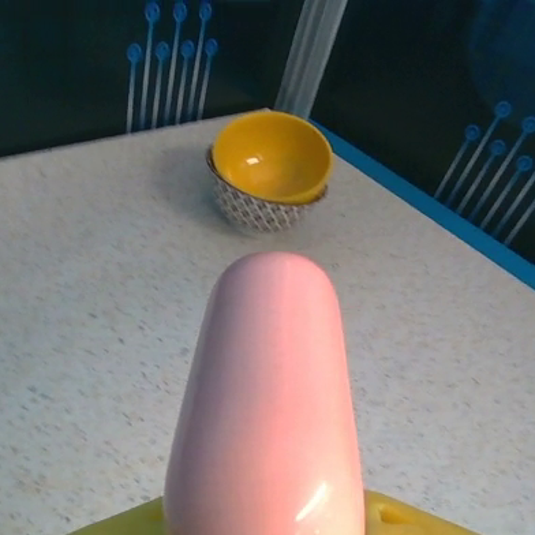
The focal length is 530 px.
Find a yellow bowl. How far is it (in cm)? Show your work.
Pixel: (272, 156)
Endpoints: (217, 137), (329, 174)
Span in pixels = √((329 - 217)² + (174 - 137)²) = 118 px
Real span ≈ 11.0 cm
Distance from the camera = focal length × real span / span in pixels = 530 × 11.0 / 118 = 49.4 cm
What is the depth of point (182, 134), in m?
0.637
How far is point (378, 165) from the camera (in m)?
0.745
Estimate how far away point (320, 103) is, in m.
0.775
